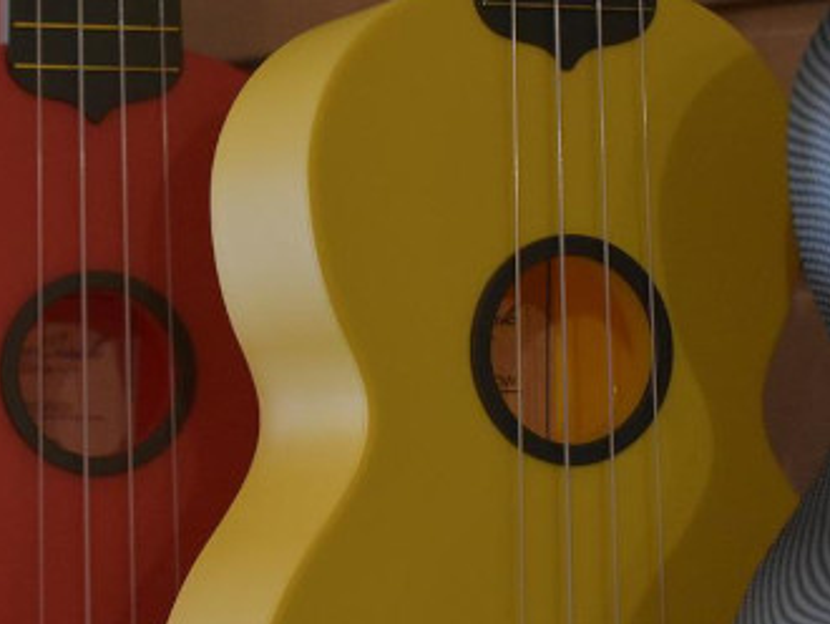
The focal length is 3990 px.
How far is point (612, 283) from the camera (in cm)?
94.1
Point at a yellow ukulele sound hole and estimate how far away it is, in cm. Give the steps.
Location: (572, 351)
Edge pixels: (567, 237), (577, 464)
Apparent size = √((577 - 567)² + (464 - 237)²) = 227 px
Physical size ≈ 5.3 cm
Distance from the camera = focal length × physical size / apparent size = 3990 × 5.3 / 227 = 93.2 cm
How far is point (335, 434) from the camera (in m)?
0.913
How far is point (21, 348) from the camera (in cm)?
99.7
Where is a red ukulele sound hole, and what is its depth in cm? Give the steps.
Location: (99, 373)
Edge pixels: (96, 474), (99, 275)
Apparent size = √((99 - 96)² + (474 - 275)²) = 199 px
Physical size ≈ 5.0 cm
Distance from the camera = focal length × physical size / apparent size = 3990 × 5.0 / 199 = 100.3 cm
